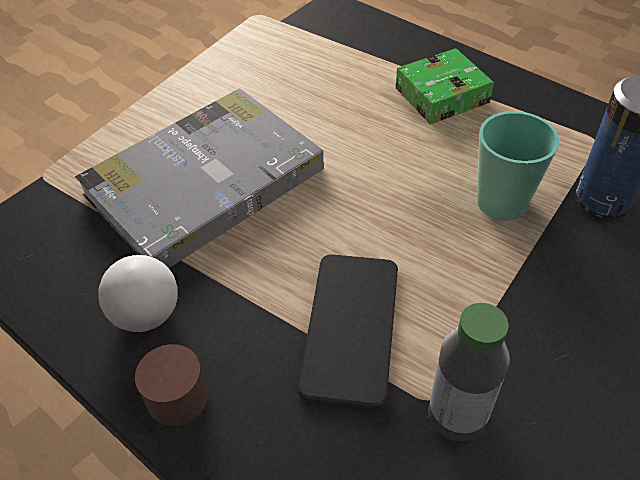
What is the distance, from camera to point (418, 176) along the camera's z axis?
2.276 ft

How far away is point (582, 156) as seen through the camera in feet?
2.317

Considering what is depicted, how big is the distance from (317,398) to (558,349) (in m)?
0.205

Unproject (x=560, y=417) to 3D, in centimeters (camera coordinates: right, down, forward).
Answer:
(18.6, 13.7, 52.0)

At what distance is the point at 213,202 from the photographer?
0.641 metres

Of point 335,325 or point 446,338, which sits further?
point 335,325

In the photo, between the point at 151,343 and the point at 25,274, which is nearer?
the point at 151,343

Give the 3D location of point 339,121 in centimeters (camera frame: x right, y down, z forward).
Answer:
(2.2, -13.3, 75.4)

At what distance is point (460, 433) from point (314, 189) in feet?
0.958

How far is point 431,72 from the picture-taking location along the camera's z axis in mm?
759

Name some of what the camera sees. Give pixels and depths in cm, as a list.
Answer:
- phone (350, 333): 56.4 cm
- can (614, 156): 59.2 cm

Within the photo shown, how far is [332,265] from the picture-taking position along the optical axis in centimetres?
61.1

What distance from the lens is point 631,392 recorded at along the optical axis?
53.2 cm

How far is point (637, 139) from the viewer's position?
0.569m

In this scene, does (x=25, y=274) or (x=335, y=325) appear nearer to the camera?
(x=335, y=325)

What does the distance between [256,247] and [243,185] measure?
0.064m

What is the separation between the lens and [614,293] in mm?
593

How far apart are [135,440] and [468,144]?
0.447 metres
